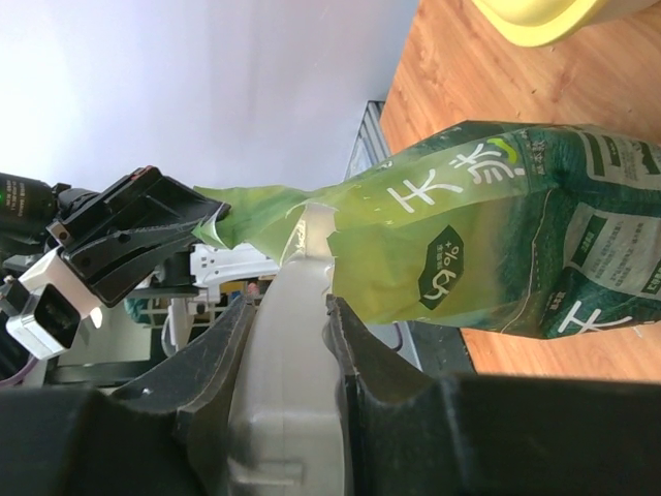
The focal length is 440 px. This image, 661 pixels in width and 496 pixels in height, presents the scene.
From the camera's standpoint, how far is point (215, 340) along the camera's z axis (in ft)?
0.315

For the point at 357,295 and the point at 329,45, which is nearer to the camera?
the point at 357,295

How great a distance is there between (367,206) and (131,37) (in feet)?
2.090

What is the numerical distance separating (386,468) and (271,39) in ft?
2.467

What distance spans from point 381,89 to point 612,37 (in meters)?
0.509

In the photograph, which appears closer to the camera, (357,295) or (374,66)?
(357,295)

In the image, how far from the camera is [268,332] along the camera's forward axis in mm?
112

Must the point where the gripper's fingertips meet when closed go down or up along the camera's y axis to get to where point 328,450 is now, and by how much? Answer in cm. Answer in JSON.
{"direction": "down", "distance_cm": 2.0}

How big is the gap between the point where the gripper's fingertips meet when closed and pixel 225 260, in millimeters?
521

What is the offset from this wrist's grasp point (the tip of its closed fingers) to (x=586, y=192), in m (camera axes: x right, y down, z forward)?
(0.139, -0.043, 0.069)

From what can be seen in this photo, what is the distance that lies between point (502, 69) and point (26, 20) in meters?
0.652

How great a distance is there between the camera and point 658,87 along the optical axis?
31.9cm

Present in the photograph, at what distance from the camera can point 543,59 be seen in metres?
0.417

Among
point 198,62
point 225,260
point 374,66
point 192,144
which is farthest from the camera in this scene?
point 192,144

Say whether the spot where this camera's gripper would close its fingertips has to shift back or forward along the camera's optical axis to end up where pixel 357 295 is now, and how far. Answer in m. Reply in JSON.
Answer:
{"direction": "forward", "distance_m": 0.040}

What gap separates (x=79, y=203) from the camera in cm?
36.8

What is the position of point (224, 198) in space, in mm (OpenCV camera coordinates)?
(-79, -36, 324)

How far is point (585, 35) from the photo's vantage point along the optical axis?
0.374 m

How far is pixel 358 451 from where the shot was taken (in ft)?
0.202

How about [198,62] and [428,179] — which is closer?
[428,179]

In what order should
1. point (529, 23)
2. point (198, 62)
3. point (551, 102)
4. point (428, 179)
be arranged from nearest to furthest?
1. point (428, 179)
2. point (529, 23)
3. point (551, 102)
4. point (198, 62)

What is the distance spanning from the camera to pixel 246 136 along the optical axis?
2.797ft

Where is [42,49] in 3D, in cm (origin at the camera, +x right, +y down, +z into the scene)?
(-44.4, -30.7, 63.8)

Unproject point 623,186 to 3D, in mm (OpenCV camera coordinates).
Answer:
(138, -29, 222)

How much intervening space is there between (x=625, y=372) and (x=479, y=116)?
0.970ft

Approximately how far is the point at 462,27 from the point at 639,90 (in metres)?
0.266

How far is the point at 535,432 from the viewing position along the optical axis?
33mm
